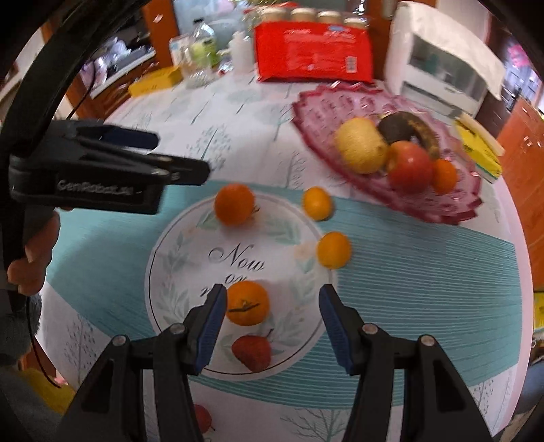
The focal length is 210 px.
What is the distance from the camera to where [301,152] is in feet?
0.90

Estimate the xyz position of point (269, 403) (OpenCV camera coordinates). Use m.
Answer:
(-0.003, 0.153, 0.142)

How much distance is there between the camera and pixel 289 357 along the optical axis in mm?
163

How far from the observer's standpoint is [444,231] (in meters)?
0.21

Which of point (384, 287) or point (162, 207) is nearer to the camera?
point (384, 287)

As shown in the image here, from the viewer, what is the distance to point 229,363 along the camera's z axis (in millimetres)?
161

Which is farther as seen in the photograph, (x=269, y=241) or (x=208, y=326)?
(x=269, y=241)

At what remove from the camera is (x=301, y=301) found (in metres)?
0.19

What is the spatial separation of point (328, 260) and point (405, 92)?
468 millimetres

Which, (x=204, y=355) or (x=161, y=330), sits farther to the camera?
(x=161, y=330)

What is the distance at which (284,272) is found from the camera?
200 millimetres

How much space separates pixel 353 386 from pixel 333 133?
0.31 metres

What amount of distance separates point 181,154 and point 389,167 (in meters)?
0.30

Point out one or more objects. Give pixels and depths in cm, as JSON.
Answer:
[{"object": "mandarin", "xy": [248, 302], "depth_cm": 15.5}, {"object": "strawberry-like red fruit", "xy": [252, 351], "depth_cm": 14.4}]

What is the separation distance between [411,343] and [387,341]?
1.5cm

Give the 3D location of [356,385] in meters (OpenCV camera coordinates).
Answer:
(0.079, 0.142, 0.144)

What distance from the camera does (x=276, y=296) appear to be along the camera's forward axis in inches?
7.45

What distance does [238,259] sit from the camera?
207mm
